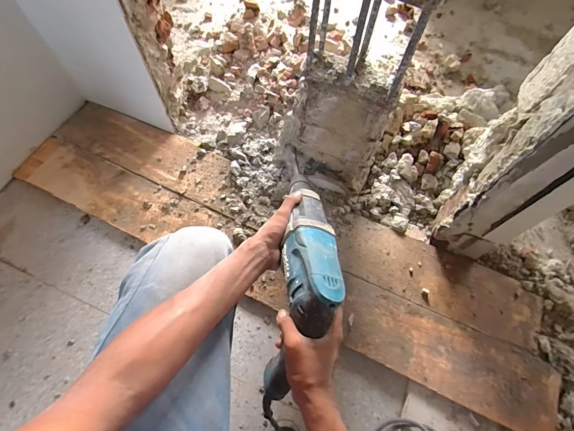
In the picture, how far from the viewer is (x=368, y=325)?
67.1 cm

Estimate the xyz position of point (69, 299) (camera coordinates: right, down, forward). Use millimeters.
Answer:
(-490, 189, 705)

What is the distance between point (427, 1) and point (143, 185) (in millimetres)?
727

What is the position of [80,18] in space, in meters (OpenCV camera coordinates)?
(-0.503, -0.480, 0.761)

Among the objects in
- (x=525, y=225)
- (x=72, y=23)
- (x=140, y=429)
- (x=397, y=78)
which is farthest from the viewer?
(x=72, y=23)

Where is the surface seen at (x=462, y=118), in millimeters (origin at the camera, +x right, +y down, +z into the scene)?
(487, -268, 867)

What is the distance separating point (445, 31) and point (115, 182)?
3.935 ft

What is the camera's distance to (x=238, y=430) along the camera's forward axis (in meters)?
0.604

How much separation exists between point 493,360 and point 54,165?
1.143 metres

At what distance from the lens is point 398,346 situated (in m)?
0.649

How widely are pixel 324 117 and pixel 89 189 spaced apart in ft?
2.033

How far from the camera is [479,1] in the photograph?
1180mm

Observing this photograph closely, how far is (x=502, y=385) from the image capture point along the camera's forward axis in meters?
0.610

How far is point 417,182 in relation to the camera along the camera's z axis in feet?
2.737

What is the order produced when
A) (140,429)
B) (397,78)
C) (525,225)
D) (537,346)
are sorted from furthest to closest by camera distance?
(537,346) > (525,225) > (397,78) > (140,429)

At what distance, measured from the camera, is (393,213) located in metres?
0.785

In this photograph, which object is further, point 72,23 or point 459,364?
point 72,23

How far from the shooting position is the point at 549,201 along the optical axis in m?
0.513

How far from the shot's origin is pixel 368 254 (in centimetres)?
74.3

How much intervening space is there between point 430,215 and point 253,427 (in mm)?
626

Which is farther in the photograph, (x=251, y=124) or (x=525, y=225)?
(x=251, y=124)

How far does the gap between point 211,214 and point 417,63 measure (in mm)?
852

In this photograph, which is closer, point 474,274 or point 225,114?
point 474,274
